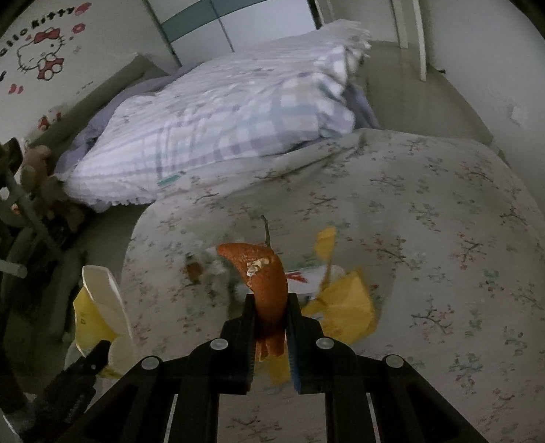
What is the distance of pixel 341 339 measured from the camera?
0.558 feet

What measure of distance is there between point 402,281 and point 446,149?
0.25m

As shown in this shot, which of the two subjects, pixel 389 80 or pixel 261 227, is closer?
pixel 261 227

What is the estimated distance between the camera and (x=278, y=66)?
47.5 centimetres

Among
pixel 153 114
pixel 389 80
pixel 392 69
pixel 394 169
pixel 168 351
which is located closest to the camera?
pixel 168 351

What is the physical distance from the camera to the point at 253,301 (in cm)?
10.6

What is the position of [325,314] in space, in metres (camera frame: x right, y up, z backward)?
(0.046, -0.079, -0.180)

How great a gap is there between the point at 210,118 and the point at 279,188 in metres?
0.20

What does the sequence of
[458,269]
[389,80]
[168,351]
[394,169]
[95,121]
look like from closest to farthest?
1. [458,269]
2. [168,351]
3. [394,169]
4. [95,121]
5. [389,80]

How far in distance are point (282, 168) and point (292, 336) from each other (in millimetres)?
250

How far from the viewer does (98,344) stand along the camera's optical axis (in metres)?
0.15

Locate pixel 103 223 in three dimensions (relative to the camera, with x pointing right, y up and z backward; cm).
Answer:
(-106.3, 1.7, -114.7)

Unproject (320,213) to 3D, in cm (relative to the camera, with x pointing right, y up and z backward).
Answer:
(6.1, 1.0, -28.9)

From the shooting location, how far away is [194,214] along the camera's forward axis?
1.217 ft

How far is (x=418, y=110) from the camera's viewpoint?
110.1cm

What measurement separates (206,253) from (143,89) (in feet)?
5.16

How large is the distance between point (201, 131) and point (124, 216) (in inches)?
39.18

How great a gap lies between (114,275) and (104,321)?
86.4 cm

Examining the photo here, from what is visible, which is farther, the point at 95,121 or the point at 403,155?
the point at 95,121

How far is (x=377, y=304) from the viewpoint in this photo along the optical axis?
20.1cm

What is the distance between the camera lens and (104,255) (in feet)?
3.09

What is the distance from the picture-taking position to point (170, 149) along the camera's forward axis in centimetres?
45.0

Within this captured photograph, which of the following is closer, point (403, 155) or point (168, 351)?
point (168, 351)
